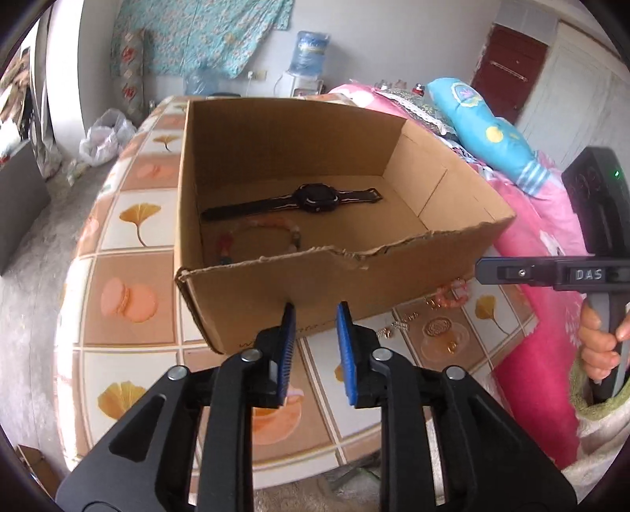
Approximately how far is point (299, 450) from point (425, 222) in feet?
1.065

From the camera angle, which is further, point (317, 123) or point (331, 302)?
point (317, 123)

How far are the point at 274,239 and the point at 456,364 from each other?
23.2 centimetres

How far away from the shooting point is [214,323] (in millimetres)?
107

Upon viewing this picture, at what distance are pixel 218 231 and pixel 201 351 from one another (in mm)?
125

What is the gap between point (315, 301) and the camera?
133mm

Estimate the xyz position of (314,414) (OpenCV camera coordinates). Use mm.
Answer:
(-2, 121, 149)

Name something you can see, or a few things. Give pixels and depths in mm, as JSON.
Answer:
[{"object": "black watch", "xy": [315, 197], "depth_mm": 286}, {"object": "brown cardboard box", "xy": [322, 283], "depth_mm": 118}]

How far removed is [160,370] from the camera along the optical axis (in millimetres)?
136

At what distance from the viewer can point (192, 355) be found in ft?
0.503

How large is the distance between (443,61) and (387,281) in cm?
300.2

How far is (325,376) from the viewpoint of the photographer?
171 millimetres

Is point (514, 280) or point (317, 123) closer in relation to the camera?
point (514, 280)

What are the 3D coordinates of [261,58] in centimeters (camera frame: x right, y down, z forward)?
(-44.7, -154.3, 144.7)

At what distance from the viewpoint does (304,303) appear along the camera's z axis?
0.129 metres

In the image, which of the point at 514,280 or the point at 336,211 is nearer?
the point at 514,280

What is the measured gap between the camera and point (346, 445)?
0.444 ft

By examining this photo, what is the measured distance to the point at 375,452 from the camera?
0.438 ft
